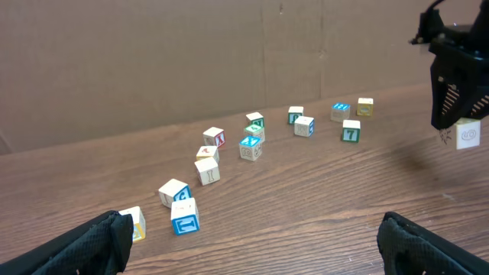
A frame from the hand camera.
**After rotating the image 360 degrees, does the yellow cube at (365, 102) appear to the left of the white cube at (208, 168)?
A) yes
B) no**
B) no

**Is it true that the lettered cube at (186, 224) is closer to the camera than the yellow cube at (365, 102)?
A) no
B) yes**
B) yes

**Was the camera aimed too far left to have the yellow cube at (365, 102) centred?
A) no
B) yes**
B) yes

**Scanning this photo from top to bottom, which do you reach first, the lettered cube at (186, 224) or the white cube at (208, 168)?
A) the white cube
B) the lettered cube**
A) the white cube

